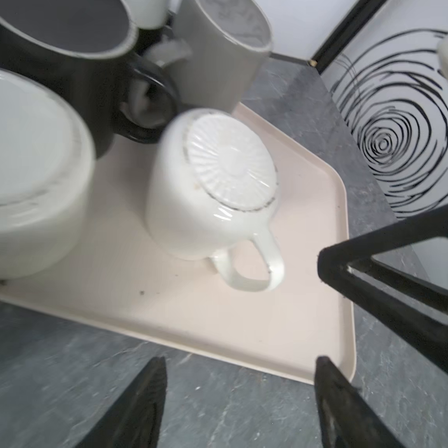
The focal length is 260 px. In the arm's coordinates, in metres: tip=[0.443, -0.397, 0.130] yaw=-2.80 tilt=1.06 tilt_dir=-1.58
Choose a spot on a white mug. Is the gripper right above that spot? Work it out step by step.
White mug: pixel (213, 192)
Going straight down, the gripper lands at: (149, 371)
Error right in the picture ~ 0.000 m
Error up in the picture ~ 0.088 m
Picture right, in the arm's axes = (cos(yaw), sin(yaw)) = (cos(-2.80), sin(-2.80)) = (-0.942, -0.335)
Picture up, in the arm's axes = (-sin(yaw), cos(yaw)) = (0.335, -0.942)
Move = error right * picture right + error up * picture up = 0.000 * (-0.942, -0.335) + 0.088 * (0.335, -0.942) = (0.029, -0.083) m
Goal = tip + move = (0.443, -0.397) + (0.029, -0.083) = (0.472, -0.480) m
Distance to move = sqrt(0.029**2 + (-0.083)**2) = 0.088 m
Lined up (within 0.02 m)? 0.088 >= 0.02, so no
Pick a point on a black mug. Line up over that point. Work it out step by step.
Black mug: pixel (55, 32)
Going straight down, the gripper lands at: (149, 371)
Error right in the picture ~ -0.096 m
Error up in the picture ~ 0.141 m
Picture right, in the arm's axes = (cos(yaw), sin(yaw)) = (cos(-2.80), sin(-2.80)) = (-0.942, -0.335)
Picture up, in the arm's axes = (-sin(yaw), cos(yaw)) = (0.335, -0.942)
Move = error right * picture right + error up * picture up = -0.096 * (-0.942, -0.335) + 0.141 * (0.335, -0.942) = (0.138, -0.101) m
Goal = tip + move = (0.443, -0.397) + (0.138, -0.101) = (0.581, -0.498) m
Distance to move = sqrt(0.138**2 + (-0.101)**2) = 0.171 m
Lined up to begin with (within 0.02 m)? 0.171 >= 0.02, so no
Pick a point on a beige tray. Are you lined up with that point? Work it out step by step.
Beige tray: pixel (117, 286)
Going straight down, the gripper lands at: (149, 371)
Error right in the picture ~ -0.033 m
Error up in the picture ~ 0.051 m
Picture right, in the arm's axes = (cos(yaw), sin(yaw)) = (cos(-2.80), sin(-2.80)) = (-0.942, -0.335)
Picture up, in the arm's axes = (-sin(yaw), cos(yaw)) = (0.335, -0.942)
Move = error right * picture right + error up * picture up = -0.033 * (-0.942, -0.335) + 0.051 * (0.335, -0.942) = (0.048, -0.037) m
Goal = tip + move = (0.443, -0.397) + (0.048, -0.037) = (0.491, -0.434) m
Distance to move = sqrt(0.048**2 + (-0.037)**2) = 0.061 m
Lined up (within 0.02 m)? 0.061 >= 0.02, so no
